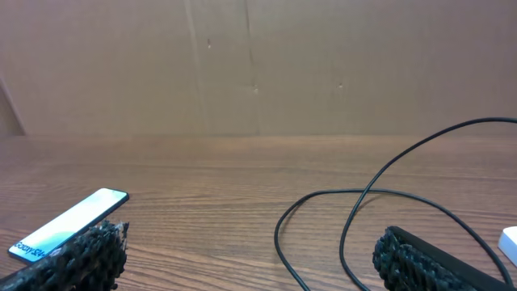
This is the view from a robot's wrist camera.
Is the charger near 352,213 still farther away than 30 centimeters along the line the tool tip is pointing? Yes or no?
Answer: no
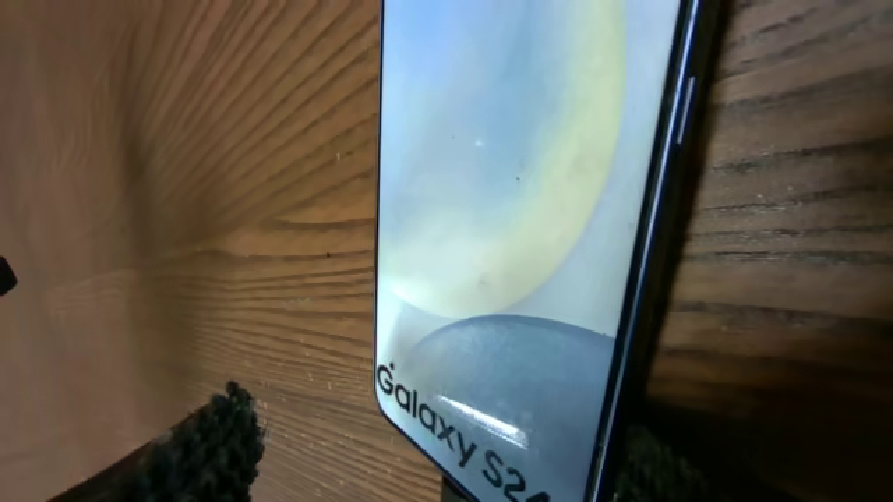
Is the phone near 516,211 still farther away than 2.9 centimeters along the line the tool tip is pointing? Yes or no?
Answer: no
